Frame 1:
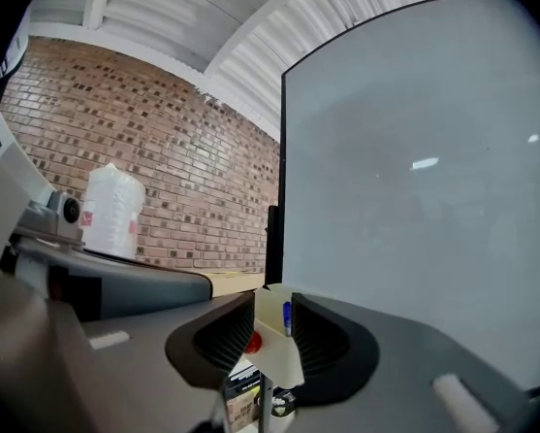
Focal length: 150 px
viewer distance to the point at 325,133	27.4 centimetres
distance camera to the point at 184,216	92.1 centimetres
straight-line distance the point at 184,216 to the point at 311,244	93.6 centimetres
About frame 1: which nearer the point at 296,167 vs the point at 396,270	the point at 396,270
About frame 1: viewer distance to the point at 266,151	159.5 centimetres
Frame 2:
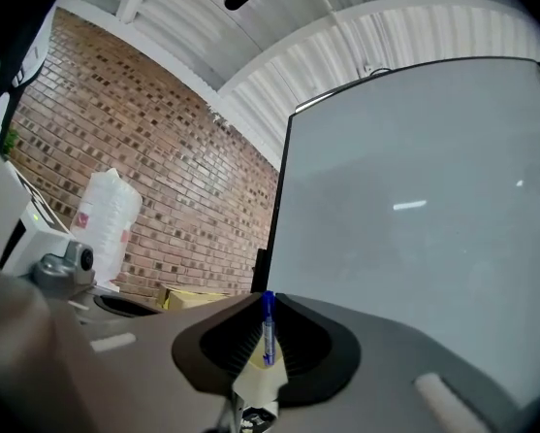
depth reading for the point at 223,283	114.2 centimetres
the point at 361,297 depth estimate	19.3 centimetres
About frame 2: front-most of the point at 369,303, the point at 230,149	the point at 369,303
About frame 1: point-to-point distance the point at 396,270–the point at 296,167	26.9 centimetres
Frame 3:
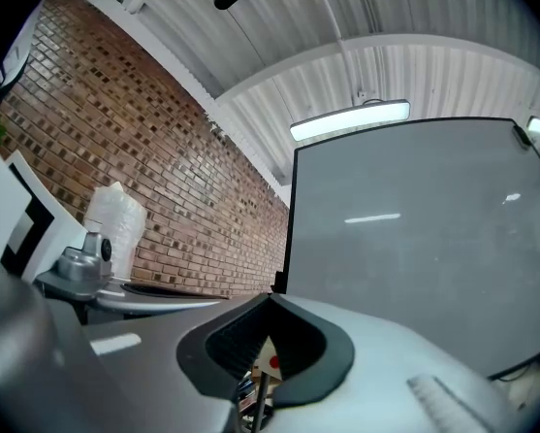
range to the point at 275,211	224.5 centimetres
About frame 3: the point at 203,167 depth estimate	116.9 centimetres
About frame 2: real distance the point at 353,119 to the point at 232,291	139.4 centimetres
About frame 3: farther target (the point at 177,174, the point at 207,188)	the point at 207,188
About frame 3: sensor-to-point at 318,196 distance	51.1 centimetres
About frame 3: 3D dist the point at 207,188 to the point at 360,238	118.4 centimetres
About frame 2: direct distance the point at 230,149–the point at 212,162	27.1 centimetres
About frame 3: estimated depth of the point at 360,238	37.7 centimetres
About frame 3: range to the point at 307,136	137.1 centimetres
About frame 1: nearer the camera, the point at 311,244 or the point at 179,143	the point at 311,244
